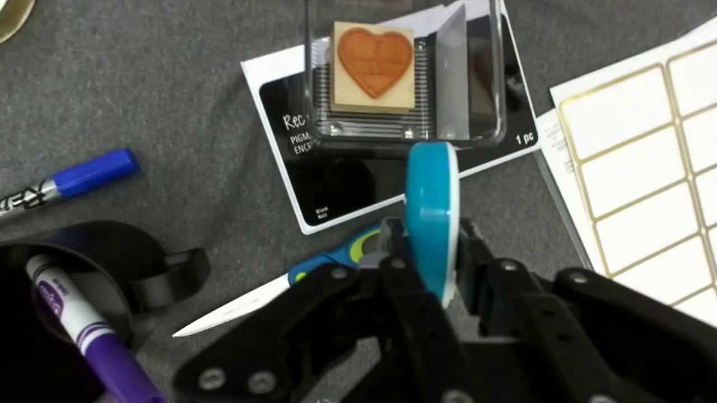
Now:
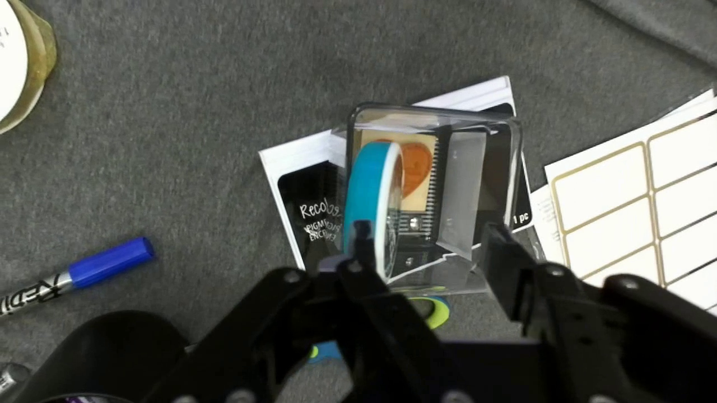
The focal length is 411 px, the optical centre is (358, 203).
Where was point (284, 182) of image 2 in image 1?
[266, 89]
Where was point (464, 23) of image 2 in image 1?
out of view
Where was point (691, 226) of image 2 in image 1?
out of view
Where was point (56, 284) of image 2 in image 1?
[41, 190]
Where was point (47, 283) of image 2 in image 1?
[33, 189]
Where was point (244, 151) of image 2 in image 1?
[228, 66]
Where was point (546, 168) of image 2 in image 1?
[552, 90]
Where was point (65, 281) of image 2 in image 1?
[49, 188]
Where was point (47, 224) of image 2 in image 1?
[36, 136]
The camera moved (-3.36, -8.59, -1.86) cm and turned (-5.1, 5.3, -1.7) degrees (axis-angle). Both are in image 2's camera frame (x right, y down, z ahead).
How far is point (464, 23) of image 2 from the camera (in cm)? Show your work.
Match in image 1: out of view, so can't triangulate
Depth by eye ≈ 31.1 cm
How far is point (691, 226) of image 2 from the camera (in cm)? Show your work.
Match in image 1: out of view, so can't triangulate
Depth by eye ≈ 41.1 cm
